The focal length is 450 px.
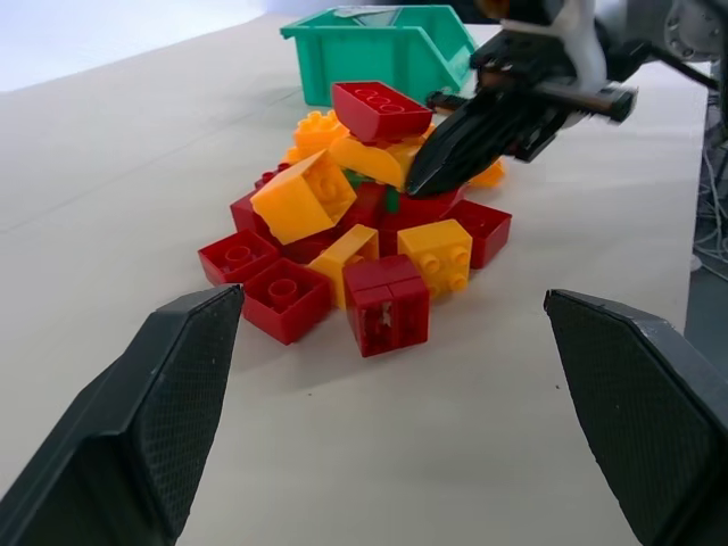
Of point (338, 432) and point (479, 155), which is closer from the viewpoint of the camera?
point (338, 432)

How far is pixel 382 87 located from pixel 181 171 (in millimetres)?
198

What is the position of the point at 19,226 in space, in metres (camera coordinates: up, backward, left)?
(0.032, -0.296, 0.230)

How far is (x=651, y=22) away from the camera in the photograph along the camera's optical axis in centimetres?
22.9

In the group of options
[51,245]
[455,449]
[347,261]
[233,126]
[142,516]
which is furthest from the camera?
[233,126]

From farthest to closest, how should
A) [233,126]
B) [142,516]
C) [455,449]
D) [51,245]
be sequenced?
[233,126]
[51,245]
[455,449]
[142,516]

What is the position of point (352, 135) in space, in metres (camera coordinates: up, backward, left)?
(0.070, -0.227, 0.006)

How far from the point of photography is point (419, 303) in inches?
7.12

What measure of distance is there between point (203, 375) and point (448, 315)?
0.477ft

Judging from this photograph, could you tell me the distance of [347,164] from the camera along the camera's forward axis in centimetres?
23.0

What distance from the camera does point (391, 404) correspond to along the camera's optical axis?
17.0 centimetres

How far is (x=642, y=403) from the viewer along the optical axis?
68mm

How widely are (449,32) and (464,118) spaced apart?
0.335 m

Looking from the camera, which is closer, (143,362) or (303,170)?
(143,362)

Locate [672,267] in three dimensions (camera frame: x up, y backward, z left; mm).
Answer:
(4, -227, -158)

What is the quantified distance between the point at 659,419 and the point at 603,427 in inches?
0.61

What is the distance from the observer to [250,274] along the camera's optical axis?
0.207 m

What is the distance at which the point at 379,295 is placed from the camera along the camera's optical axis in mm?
177

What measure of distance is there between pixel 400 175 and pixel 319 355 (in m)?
0.093

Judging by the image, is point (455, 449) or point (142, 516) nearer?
point (142, 516)

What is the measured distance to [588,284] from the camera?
0.217 m

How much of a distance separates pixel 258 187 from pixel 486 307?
0.141 meters

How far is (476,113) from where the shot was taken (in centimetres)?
22.0
